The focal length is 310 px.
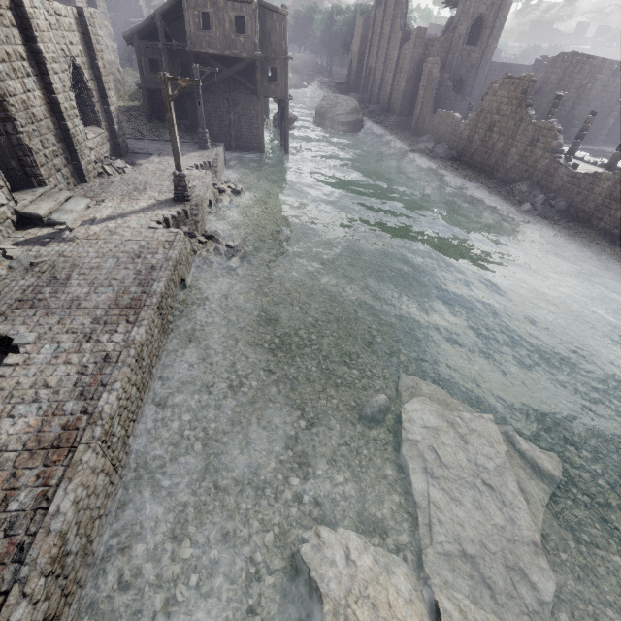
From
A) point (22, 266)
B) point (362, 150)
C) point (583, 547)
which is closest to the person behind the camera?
point (583, 547)

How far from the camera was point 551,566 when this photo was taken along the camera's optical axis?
6688 mm

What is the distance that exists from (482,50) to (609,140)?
18.3 metres

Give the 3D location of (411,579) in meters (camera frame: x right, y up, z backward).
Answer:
(1.94, -5.15, -5.93)

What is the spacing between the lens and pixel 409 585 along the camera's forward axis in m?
5.73

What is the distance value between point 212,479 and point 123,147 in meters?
20.7

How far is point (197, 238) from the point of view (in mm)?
14156

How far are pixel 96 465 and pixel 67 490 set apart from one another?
1.97 feet

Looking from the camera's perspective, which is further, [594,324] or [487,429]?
[594,324]

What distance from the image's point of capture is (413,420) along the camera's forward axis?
8656 millimetres

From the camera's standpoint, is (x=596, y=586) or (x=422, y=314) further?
(x=422, y=314)

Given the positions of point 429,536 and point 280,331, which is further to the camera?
point 280,331

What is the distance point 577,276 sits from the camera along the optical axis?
53.4 feet

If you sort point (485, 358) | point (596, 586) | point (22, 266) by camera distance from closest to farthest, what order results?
point (596, 586)
point (22, 266)
point (485, 358)

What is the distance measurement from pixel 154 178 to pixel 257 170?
34.3 feet

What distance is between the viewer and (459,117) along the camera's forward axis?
3078cm

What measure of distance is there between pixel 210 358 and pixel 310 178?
20781 mm

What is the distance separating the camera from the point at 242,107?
25.9 meters

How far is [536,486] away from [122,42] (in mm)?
85941

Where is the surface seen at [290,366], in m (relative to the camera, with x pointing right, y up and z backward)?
(-0.64, -1.80, -10.01)

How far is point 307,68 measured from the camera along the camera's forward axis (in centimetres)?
7844

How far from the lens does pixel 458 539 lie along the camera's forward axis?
6.64 meters

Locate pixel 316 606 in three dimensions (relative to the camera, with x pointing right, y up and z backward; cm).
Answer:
(11, -528, -554)
